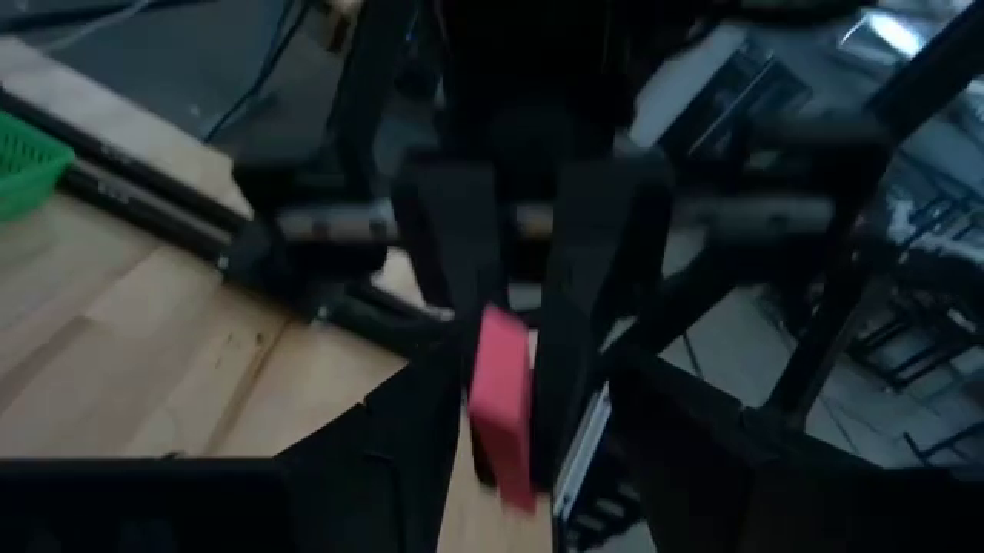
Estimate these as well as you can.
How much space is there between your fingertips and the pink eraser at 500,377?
It's 1.7 cm.
